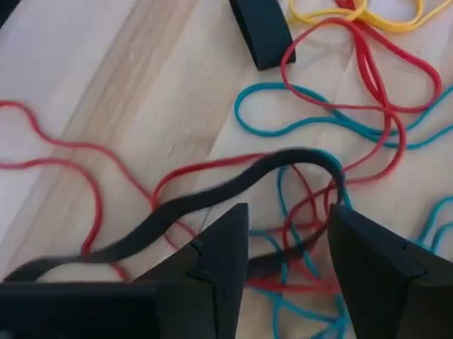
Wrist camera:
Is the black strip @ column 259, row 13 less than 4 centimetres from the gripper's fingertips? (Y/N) N
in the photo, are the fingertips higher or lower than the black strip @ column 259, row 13 lower
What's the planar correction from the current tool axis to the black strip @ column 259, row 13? left by 1.3 centimetres and up by 7.3 centimetres
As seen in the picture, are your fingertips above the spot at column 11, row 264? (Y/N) Y
